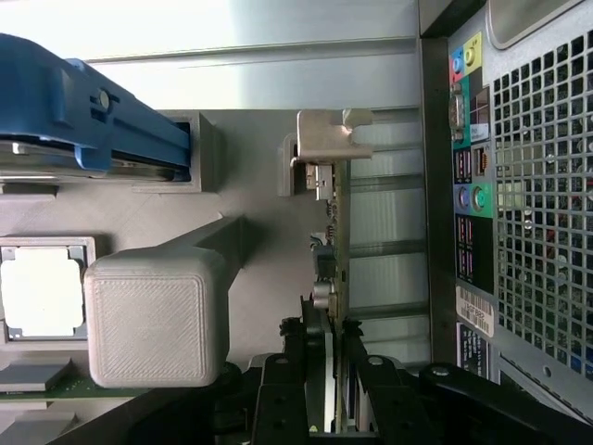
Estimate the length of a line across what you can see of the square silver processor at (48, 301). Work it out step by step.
Physical size ≈ 5.8 cm
Opposite edges: (48, 237), (48, 339)
Size in the image = 339 − 237 = 102 px
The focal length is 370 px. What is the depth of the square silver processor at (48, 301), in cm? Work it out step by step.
Depth = focal length × physical size / size in the image = 370 × 5.8 / 102 = 21.0 cm
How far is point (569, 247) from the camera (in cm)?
12.4
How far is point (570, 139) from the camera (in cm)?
11.9
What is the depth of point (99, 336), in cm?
7.7
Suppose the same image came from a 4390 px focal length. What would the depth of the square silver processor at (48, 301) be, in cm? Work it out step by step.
Depth = focal length × physical size / size in the image = 4390 × 5.8 / 102 = 249.6 cm
